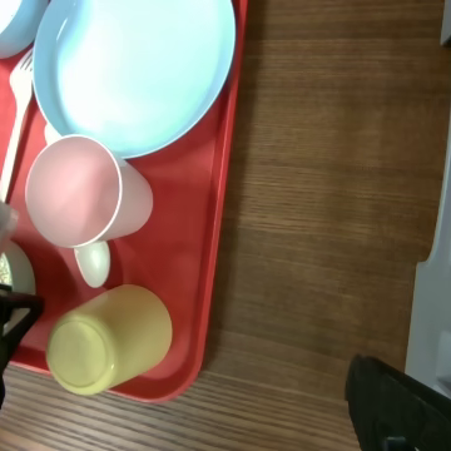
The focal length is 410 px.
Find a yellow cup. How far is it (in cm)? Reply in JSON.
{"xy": [112, 336], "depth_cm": 26.6}
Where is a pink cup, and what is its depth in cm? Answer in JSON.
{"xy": [87, 192], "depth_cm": 33.0}
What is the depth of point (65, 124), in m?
0.368
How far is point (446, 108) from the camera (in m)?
0.281
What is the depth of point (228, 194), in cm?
32.8
